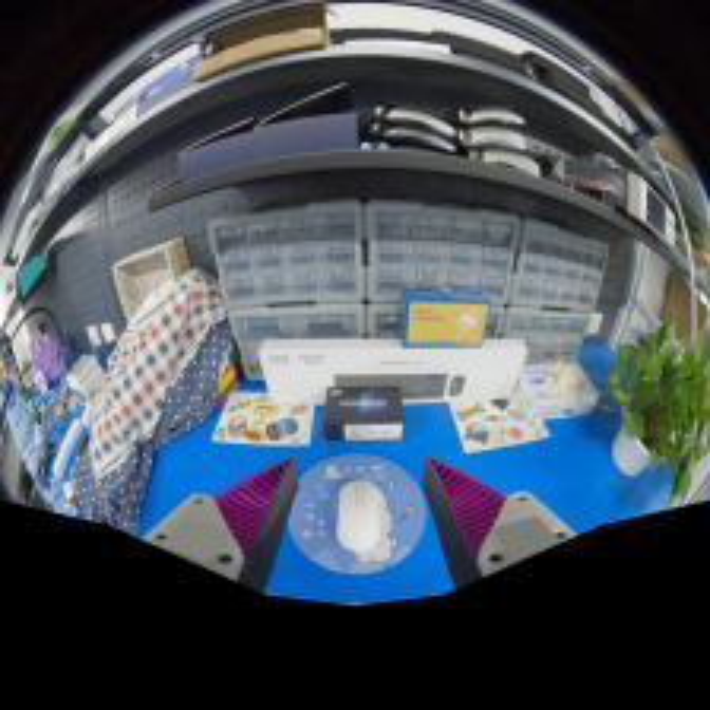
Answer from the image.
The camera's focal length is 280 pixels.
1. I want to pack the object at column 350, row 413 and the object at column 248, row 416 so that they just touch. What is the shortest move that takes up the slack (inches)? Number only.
1.4
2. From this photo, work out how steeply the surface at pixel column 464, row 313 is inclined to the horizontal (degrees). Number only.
88
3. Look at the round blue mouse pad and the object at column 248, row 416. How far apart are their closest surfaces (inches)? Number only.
2.4
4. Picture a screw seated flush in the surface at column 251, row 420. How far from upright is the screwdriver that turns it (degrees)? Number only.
0
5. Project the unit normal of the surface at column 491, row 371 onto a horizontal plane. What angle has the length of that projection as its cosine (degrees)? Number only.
1
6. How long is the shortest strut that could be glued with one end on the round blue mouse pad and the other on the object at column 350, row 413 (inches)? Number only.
1.1
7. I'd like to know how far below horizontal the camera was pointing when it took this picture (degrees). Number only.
36
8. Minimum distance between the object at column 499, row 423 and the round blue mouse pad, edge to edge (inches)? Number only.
4.9
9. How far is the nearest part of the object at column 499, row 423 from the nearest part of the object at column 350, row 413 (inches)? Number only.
4.5
